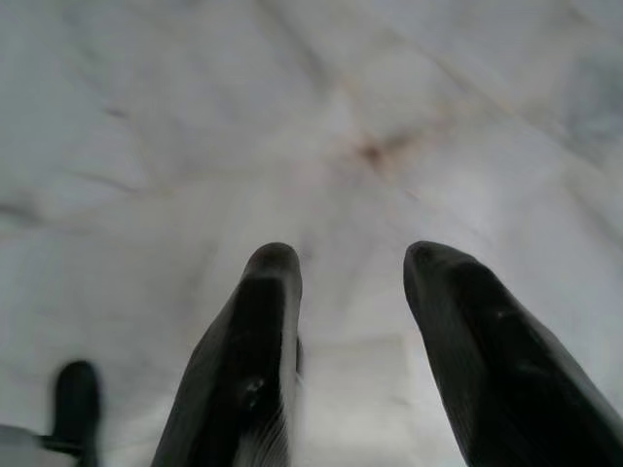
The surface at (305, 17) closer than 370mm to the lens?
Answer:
No
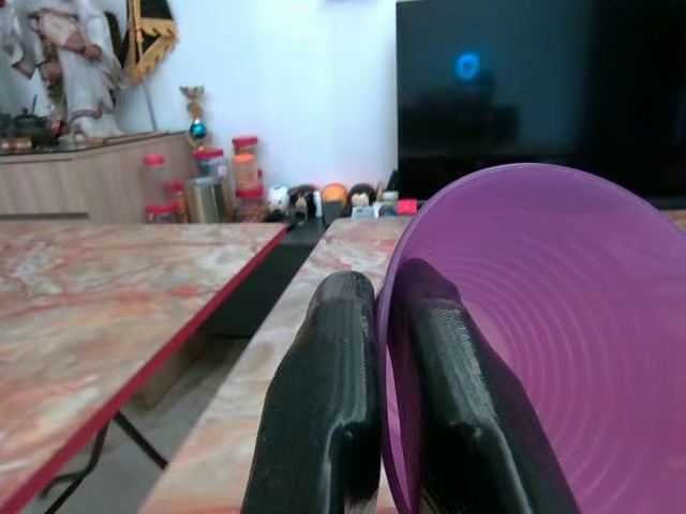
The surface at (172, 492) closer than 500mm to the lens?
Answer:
Yes
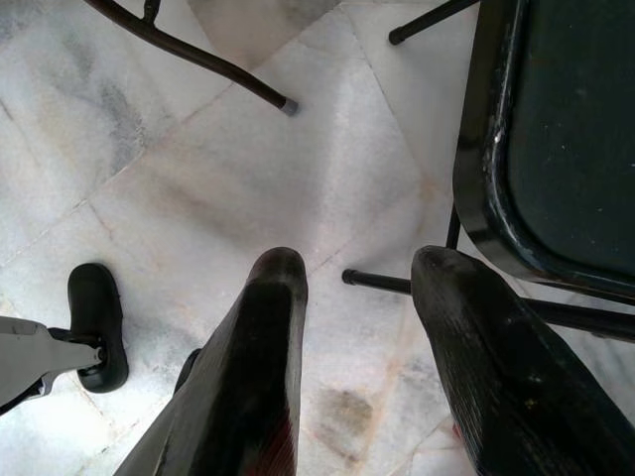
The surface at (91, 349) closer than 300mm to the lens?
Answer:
No
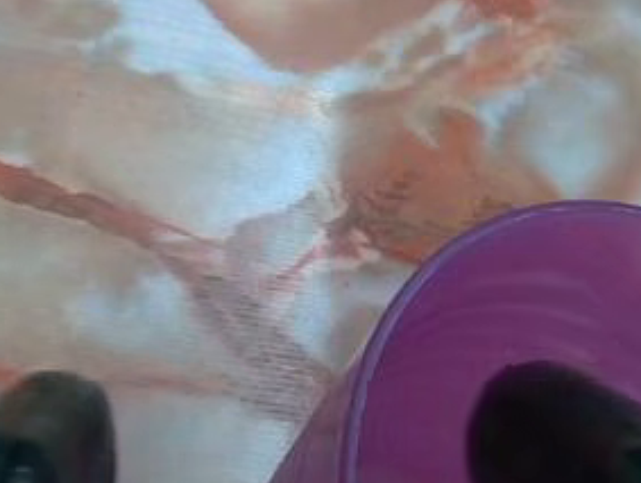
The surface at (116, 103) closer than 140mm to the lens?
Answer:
No
